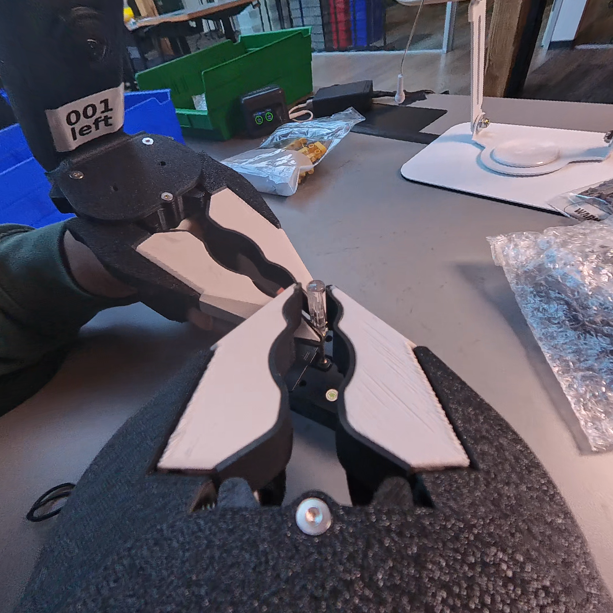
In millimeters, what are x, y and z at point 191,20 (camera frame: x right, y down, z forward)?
(-925, -2307, 2633)

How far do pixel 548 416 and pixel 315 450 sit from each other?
13.1 cm

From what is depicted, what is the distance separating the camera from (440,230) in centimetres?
29.0

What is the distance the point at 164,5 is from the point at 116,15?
21.945 feet

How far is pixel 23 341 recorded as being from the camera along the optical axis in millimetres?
241

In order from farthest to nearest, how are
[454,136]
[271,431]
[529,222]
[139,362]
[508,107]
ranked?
[508,107] > [454,136] > [529,222] > [139,362] > [271,431]

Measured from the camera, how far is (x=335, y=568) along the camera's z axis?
0.044 metres

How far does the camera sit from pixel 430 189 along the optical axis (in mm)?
341

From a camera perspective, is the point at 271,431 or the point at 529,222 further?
the point at 529,222

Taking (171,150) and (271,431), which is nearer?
(271,431)

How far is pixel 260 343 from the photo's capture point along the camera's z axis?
0.320ft

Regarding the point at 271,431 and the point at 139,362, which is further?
the point at 139,362

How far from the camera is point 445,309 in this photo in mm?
227

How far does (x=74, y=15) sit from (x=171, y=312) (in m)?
0.132

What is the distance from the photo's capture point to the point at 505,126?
0.394m

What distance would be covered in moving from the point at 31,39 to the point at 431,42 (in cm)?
495.9

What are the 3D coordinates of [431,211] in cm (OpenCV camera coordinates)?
(12.8, -9.5, 31.2)

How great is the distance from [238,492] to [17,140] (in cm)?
65.1

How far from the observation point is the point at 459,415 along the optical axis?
0.236 ft

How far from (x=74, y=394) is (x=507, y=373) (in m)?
0.309

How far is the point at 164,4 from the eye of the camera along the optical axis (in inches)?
189.92

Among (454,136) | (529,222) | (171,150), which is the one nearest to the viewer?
(171,150)

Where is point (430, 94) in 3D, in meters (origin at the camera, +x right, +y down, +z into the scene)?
(0.219, -0.369, 0.547)
